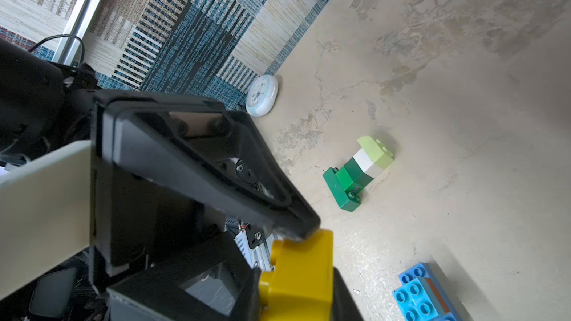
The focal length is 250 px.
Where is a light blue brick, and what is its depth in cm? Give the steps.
Pixel: (419, 306)
Opposite edges: (400, 311), (433, 293)
Size in pixels = √((433 - 400)² + (311 - 293)²) = 38 px
True size ≈ 3.6 cm
Distance = focal length × true size / size in pixels = 250 × 3.6 / 38 = 23.7 cm
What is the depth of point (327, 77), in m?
0.511
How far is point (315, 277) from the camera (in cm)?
8.0
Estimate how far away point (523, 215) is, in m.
0.242
